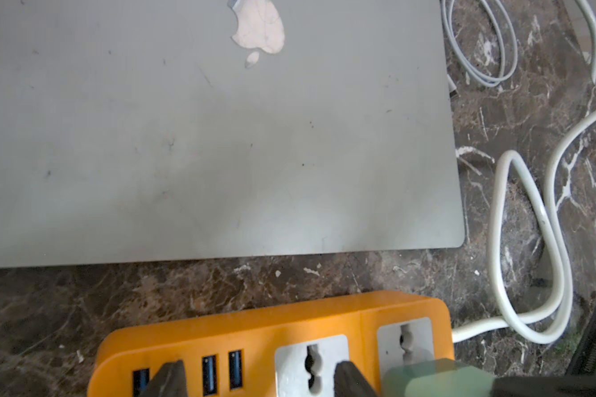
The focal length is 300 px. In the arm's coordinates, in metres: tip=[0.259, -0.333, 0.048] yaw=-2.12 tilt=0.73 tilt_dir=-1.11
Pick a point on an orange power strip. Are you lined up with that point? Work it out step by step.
Orange power strip: pixel (248, 325)
Going straight down, the gripper lands at: (240, 364)
Error right in the picture ≈ 0.006 m
Error up in the picture ≈ 0.012 m
Picture right, in the arm's axes = (cos(yaw), sin(yaw)) = (cos(-2.12), sin(-2.12)) = (-0.522, -0.853)
Picture up, in the arm's axes = (-sin(yaw), cos(yaw)) = (0.853, -0.522)
Move = error right · picture right + error up · picture up = 0.006 · (-0.522, -0.853) + 0.012 · (0.853, -0.522) = (0.007, -0.011) m
Target = tip + move = (0.259, -0.333) + (0.007, -0.011) = (0.266, -0.344) m
Distance to move = √(0.007² + (-0.011)²) = 0.013 m
Lined up (within 0.02 m)? 0.013 < 0.02, so yes
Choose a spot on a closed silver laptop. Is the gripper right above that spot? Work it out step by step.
Closed silver laptop: pixel (109, 104)
Going straight down, the gripper lands at: (240, 364)
Error right in the picture ≈ -0.046 m
Error up in the picture ≈ 0.091 m
Picture right, in the arm's axes = (cos(yaw), sin(yaw)) = (cos(-2.12), sin(-2.12)) = (-0.522, -0.853)
Picture up, in the arm's axes = (-sin(yaw), cos(yaw)) = (0.853, -0.522)
Move = error right · picture right + error up · picture up = -0.046 · (-0.522, -0.853) + 0.091 · (0.853, -0.522) = (0.102, -0.008) m
Target = tip + move = (0.259, -0.333) + (0.102, -0.008) = (0.361, -0.341) m
Distance to move = √(0.102² + (-0.008)²) = 0.102 m
Lined up (within 0.02 m)? 0.102 ≥ 0.02, so no
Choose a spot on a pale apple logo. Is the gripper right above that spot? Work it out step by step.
Pale apple logo: pixel (260, 27)
Going straight down, the gripper lands at: (240, 364)
Error right in the picture ≈ 0.018 m
Error up in the picture ≈ 0.141 m
Picture right, in the arm's axes = (cos(yaw), sin(yaw)) = (cos(-2.12), sin(-2.12)) = (-0.522, -0.853)
Picture up, in the arm's axes = (-sin(yaw), cos(yaw)) = (0.853, -0.522)
Move = error right · picture right + error up · picture up = 0.018 · (-0.522, -0.853) + 0.141 · (0.853, -0.522) = (0.111, -0.089) m
Target = tip + move = (0.259, -0.333) + (0.111, -0.089) = (0.370, -0.422) m
Distance to move = √(0.111² + (-0.089)²) = 0.142 m
Lined up (within 0.02 m)? 0.142 ≥ 0.02, so no
